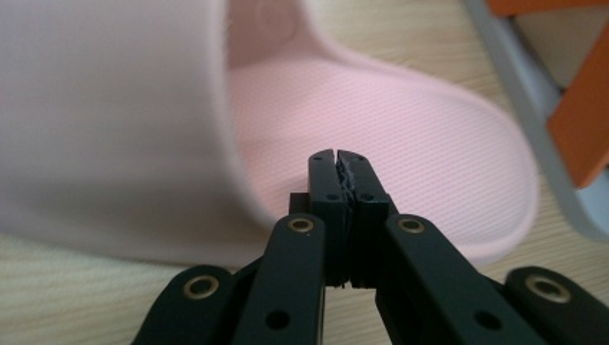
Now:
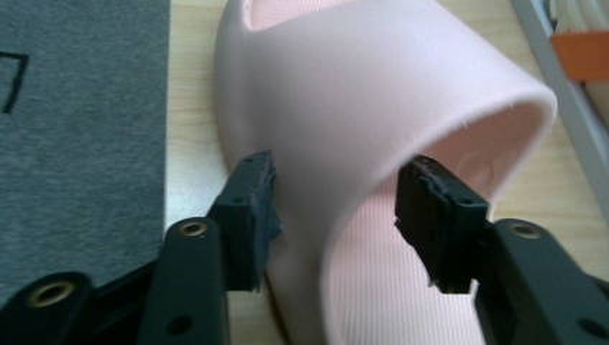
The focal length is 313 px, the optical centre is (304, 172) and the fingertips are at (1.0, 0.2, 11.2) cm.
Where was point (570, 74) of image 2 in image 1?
[496, 8]
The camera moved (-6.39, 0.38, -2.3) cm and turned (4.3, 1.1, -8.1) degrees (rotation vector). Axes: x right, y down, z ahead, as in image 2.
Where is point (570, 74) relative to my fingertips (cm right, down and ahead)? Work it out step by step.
Match in image 1: (496, 8)
Lens distortion: small
Without the rotation = (496, 8) rotated by (-4.3, -1.1, 8.1) degrees = (500, 65)
Shift in x = 500 - 570 = -70 px
Pixels from centre = 500 - 304 = 196 px
Depth = (focal length * move right - pixels from centre * move ahead) / shift = (313 * (-6.39) - 196 * (-2.3)) / (-70) = (-2000.07 - (-450.8)) / (-70) = -1549.27 / (-70) = 22.1 cm
Right of the camera: about 19.0 cm
Down from the camera: about -7.0 cm
Offset = (right, down, depth) - fingertips = (19.0, -7.0, 22.1) - (1.0, 0.2, 11.2) = (18.0, -7.2, 10.9) cm
Between the fingers? no
